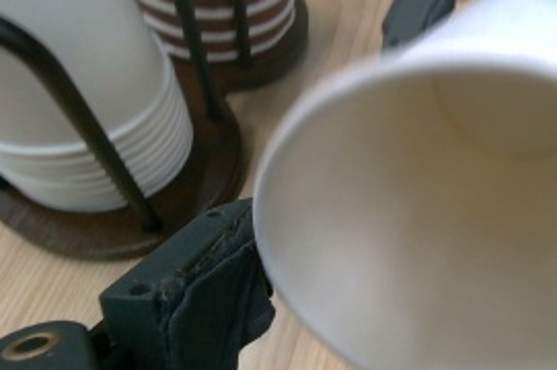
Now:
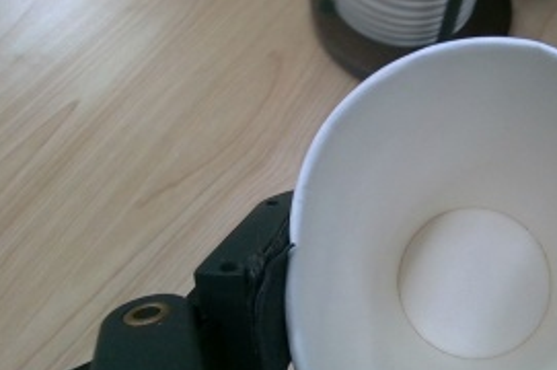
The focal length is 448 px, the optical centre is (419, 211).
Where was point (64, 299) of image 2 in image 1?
out of view
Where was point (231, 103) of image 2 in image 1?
out of view
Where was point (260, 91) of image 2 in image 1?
out of view
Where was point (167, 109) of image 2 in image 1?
out of view
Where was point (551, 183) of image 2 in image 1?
out of view
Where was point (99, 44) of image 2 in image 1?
out of view
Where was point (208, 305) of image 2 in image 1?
on the gripper
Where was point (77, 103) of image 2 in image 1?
out of view
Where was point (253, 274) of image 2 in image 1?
on the gripper
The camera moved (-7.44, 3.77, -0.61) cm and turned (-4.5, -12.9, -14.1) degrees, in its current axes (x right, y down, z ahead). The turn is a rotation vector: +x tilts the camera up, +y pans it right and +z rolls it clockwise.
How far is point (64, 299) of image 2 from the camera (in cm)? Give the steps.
In image 1: out of view, so can't triangulate
Depth by eye: about 17.7 cm
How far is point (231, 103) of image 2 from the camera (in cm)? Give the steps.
In image 1: out of view, so can't triangulate
Depth by eye: about 21.5 cm
